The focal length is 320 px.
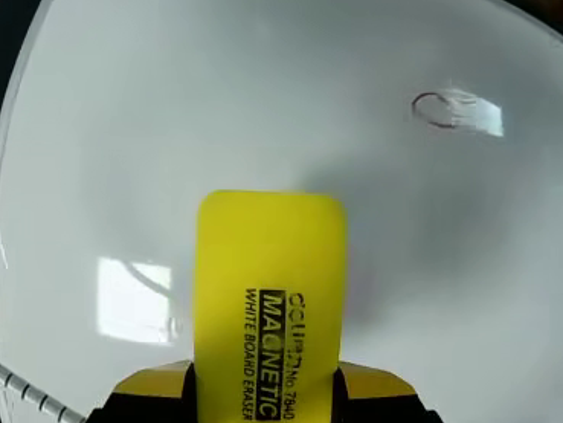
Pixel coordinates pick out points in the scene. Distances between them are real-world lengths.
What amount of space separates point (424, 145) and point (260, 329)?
0.617ft

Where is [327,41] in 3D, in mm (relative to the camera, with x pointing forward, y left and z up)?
(218, -36, 128)

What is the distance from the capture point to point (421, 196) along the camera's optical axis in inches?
8.40

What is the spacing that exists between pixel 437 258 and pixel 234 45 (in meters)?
0.21

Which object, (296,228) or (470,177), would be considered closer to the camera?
(296,228)

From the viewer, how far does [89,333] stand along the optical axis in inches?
7.78

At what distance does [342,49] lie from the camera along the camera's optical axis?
0.22 meters

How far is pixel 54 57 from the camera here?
209mm

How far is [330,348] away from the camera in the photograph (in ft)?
0.29

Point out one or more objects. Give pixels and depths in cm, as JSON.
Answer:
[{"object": "yellow eraser", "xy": [270, 312], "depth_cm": 8.9}]

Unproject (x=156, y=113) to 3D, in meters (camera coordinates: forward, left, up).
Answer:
(0.209, 0.088, 0.070)

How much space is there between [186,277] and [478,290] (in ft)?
0.71

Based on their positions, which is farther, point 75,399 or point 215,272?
point 75,399

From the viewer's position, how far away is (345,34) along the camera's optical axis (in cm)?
21.9

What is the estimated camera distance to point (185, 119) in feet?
0.69

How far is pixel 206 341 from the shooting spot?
86 mm

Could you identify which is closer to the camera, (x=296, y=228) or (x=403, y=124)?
(x=296, y=228)

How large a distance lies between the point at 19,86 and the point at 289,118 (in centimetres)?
25.1
